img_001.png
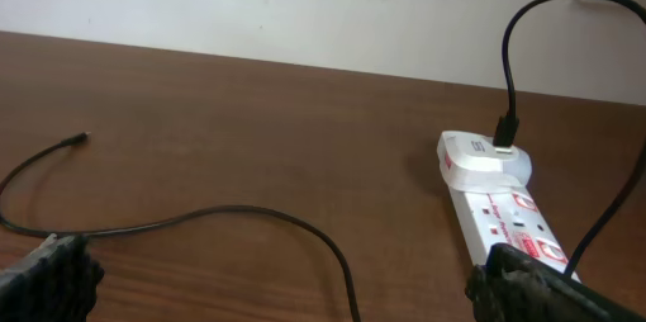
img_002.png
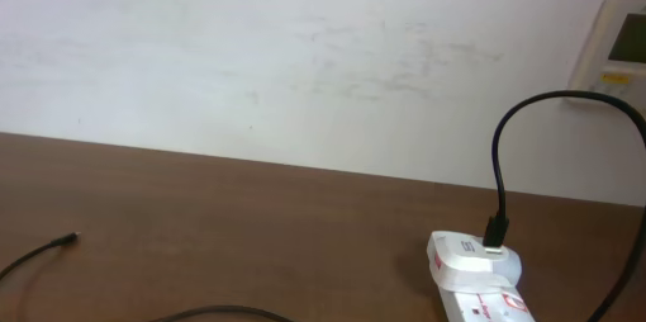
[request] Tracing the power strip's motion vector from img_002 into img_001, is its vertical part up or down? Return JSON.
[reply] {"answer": "up"}
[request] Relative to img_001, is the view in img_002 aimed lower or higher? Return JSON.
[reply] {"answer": "higher"}
